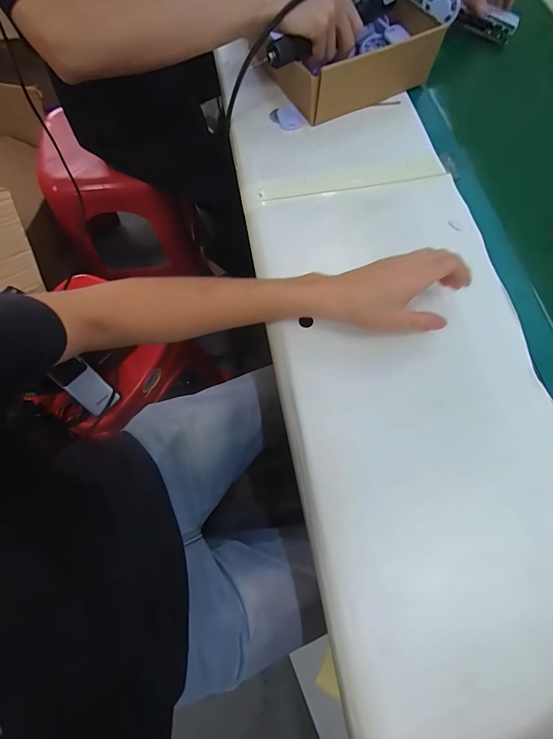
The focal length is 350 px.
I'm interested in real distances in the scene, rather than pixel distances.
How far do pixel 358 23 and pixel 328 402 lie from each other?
0.473m

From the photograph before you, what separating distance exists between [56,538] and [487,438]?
21.42 inches

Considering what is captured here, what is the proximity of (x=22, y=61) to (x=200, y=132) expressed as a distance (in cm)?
101.4

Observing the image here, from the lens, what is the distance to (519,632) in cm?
28.1

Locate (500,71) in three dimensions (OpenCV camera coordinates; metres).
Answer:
(0.366, -0.488, 0.546)

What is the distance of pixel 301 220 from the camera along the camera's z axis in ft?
1.453

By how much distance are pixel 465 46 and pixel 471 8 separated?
0.156ft

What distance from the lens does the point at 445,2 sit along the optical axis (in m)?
0.497

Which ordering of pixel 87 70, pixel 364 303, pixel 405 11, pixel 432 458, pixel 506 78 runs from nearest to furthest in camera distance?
1. pixel 364 303
2. pixel 432 458
3. pixel 87 70
4. pixel 405 11
5. pixel 506 78

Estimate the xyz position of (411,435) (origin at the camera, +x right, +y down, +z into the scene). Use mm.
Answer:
(140, 67, 364)

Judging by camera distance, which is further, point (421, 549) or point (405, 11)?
point (405, 11)

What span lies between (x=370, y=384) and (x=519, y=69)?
1.959 ft

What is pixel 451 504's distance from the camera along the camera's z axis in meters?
0.335

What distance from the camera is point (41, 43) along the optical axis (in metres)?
0.375

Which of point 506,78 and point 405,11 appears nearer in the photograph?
point 405,11

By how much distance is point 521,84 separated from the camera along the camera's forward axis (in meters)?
0.547

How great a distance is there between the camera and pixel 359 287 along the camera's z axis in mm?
322

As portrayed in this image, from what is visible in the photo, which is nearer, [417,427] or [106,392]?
[417,427]

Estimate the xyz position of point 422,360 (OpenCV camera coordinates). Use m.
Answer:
(0.153, -0.010, 0.366)

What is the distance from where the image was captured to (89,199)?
0.782 metres

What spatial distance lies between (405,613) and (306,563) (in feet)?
0.611

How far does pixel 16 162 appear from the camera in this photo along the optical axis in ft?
3.041

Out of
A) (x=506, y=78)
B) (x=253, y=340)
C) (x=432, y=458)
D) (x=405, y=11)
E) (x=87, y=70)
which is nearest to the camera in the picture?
(x=432, y=458)
